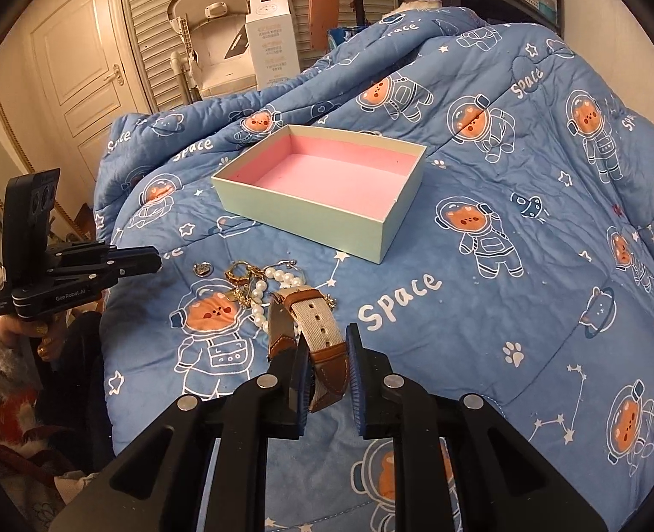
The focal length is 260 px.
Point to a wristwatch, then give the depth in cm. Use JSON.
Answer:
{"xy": [320, 329], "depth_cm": 10.1}

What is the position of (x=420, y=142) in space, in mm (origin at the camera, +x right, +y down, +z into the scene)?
(135, -178, 333)

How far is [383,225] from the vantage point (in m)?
0.192

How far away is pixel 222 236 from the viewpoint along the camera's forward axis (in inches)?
10.52

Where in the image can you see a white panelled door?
[81,72]

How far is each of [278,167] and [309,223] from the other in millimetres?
163

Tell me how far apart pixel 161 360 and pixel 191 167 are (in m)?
0.295

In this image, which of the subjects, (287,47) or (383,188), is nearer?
(383,188)

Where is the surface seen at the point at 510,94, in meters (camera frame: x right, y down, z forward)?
(0.252, -0.233, 0.235)

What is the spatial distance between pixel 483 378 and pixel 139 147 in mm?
524

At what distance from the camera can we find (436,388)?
0.502 feet

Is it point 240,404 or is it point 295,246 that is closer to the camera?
point 240,404

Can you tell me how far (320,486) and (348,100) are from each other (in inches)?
18.92

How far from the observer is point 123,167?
0.315 meters

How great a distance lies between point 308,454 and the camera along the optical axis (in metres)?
0.133

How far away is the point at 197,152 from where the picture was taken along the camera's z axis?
358mm

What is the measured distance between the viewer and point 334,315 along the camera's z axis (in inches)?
7.86

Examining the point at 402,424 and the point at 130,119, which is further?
the point at 130,119

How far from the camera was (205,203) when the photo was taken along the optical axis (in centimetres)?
30.2
